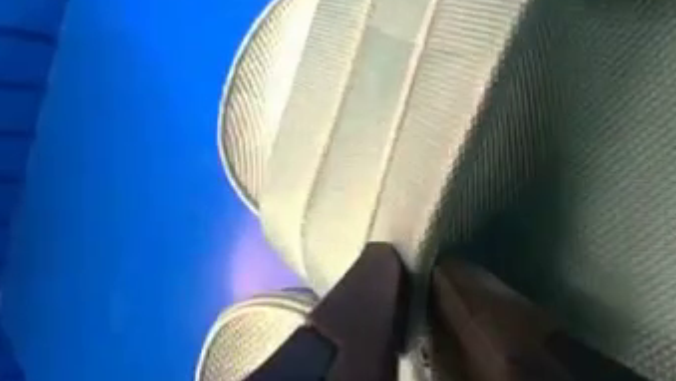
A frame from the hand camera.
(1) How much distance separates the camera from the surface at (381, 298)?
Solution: ~3.2 inches
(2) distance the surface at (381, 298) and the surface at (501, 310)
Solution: ~0.6 inches
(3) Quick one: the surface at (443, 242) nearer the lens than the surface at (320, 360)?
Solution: No
